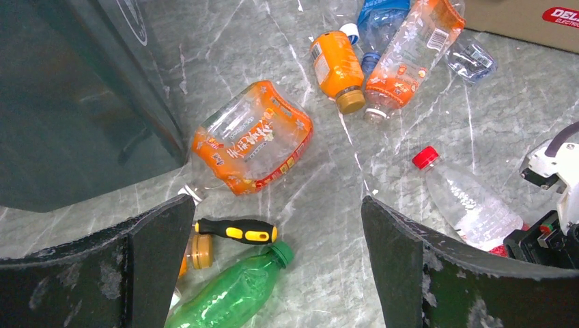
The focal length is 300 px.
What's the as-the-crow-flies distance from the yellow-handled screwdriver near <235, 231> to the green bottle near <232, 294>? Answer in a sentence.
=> In the real scene, the yellow-handled screwdriver near <235, 231> and the green bottle near <232, 294> are separated by 74mm, point to point.
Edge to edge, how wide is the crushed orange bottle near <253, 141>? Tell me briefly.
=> The crushed orange bottle near <253, 141> measures 131mm across.
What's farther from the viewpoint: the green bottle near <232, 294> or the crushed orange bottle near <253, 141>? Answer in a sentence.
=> Between the green bottle near <232, 294> and the crushed orange bottle near <253, 141>, the object deeper in the scene is the crushed orange bottle.
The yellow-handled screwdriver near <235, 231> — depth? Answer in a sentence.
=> The estimated depth of the yellow-handled screwdriver near <235, 231> from the camera is 363mm.
